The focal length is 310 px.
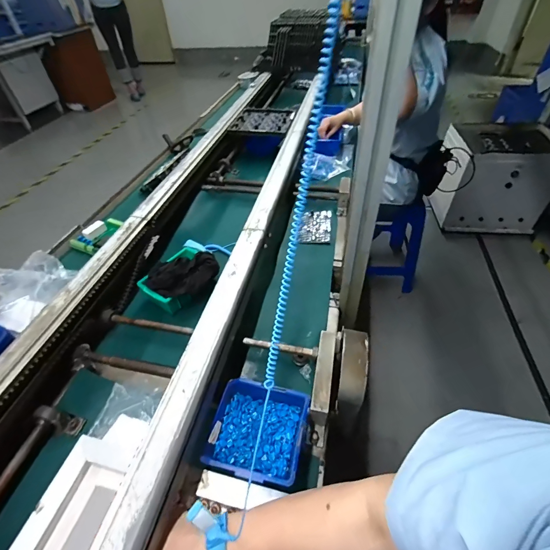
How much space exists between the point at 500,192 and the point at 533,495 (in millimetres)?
1812

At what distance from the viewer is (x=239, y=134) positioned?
1.046 m

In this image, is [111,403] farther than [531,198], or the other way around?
[531,198]

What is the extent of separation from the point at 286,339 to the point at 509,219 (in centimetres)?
167.4

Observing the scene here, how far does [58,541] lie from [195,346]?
29.1 cm

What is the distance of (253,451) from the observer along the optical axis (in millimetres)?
445

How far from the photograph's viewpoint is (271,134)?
3.515 feet

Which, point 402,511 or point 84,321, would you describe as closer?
point 402,511

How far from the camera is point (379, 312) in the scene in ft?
4.860

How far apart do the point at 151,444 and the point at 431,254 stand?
1.888 metres

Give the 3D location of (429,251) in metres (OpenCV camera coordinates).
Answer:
(0.939, -0.141, 1.895)

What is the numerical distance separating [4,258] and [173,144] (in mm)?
1827

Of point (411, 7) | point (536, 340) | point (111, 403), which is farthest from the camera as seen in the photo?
point (536, 340)

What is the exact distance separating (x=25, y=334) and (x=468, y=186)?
186.0 cm

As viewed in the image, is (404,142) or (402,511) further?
(404,142)

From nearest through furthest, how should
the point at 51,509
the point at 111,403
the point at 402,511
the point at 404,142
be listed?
the point at 402,511
the point at 51,509
the point at 111,403
the point at 404,142

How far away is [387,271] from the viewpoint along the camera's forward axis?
1.502 m

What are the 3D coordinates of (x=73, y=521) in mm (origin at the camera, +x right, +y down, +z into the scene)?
(-268, 328, 415)

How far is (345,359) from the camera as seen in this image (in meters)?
0.502

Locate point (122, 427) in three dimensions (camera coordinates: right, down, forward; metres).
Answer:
(-0.243, 0.243, 0.498)

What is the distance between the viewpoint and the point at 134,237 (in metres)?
0.675

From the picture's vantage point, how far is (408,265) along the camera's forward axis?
4.723 feet

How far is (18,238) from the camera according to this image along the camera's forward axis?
220.4 cm
